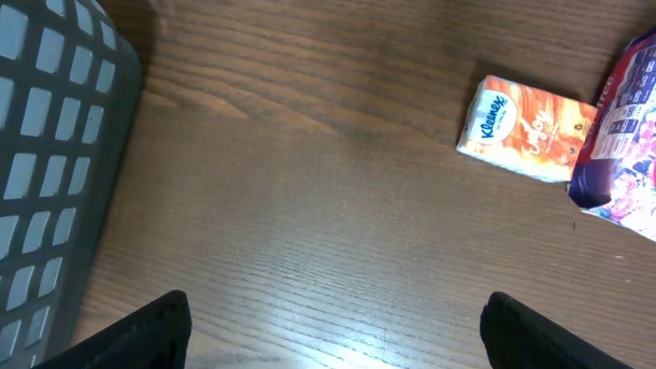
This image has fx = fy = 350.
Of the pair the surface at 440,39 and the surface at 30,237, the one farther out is the surface at 440,39.
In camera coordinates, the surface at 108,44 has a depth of 24 centimeters.
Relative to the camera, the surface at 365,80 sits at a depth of 27 centimeters.
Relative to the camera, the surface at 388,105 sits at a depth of 27 centimeters.
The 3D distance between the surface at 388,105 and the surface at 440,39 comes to 6 centimeters.
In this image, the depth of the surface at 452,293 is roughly 26 centimeters.
